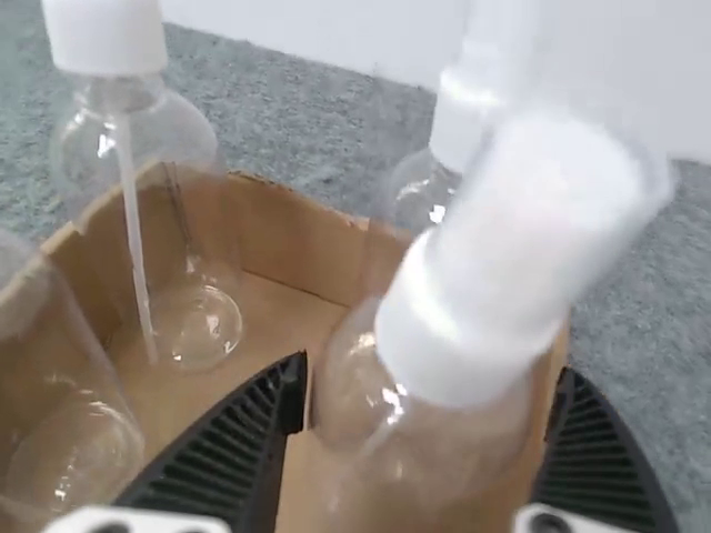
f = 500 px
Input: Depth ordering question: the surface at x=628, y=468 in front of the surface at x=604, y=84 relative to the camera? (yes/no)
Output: Yes.
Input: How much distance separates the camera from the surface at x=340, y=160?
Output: About 34.6 cm.
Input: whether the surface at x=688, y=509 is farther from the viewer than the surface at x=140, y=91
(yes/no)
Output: Yes.
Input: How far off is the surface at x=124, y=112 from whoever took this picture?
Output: About 13.9 cm.
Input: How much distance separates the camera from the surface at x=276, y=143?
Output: About 35.0 cm.
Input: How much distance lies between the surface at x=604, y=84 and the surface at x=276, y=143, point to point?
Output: About 23.2 cm.
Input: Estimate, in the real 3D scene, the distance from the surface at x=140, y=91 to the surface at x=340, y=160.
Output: About 21.6 cm.
